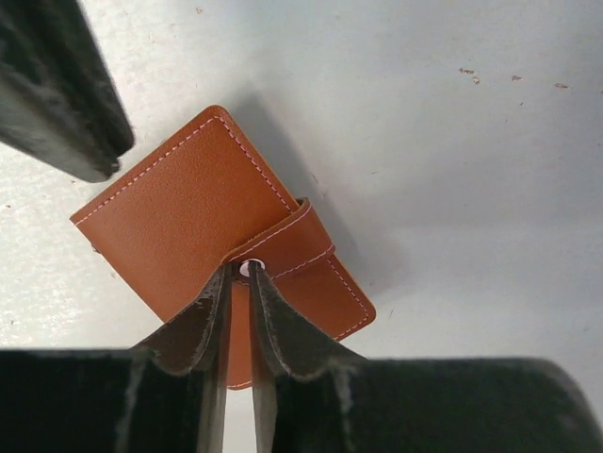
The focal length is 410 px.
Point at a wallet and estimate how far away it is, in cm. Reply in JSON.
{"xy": [200, 211], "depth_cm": 14.5}
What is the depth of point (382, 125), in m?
0.14
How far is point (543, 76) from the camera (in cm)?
13.2
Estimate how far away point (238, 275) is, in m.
0.15
